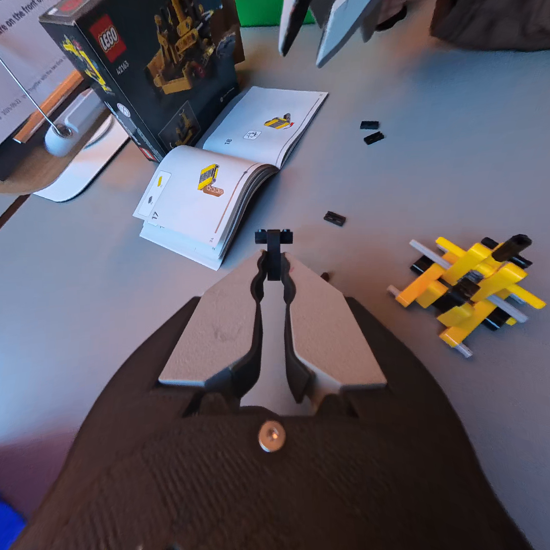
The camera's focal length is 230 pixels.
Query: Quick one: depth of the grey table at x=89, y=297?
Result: 211 millimetres
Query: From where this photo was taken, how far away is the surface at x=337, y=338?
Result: 77 millimetres
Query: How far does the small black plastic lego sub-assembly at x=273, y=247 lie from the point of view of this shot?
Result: 139 millimetres
